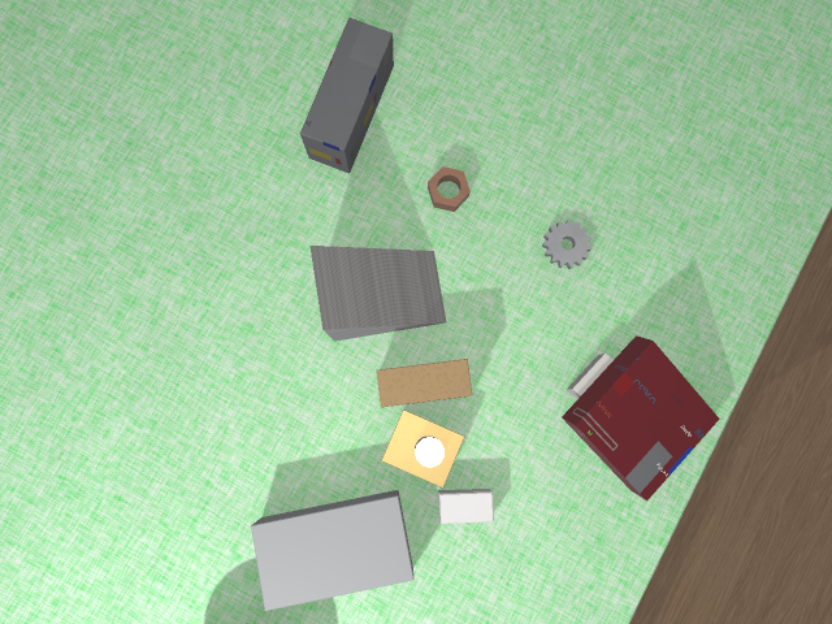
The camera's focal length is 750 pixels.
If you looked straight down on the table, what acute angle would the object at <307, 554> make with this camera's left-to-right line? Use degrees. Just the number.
11

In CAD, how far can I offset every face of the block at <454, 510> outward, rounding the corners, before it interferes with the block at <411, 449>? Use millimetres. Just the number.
6

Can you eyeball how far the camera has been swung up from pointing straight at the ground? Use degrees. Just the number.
7

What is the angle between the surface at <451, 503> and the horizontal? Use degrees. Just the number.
0

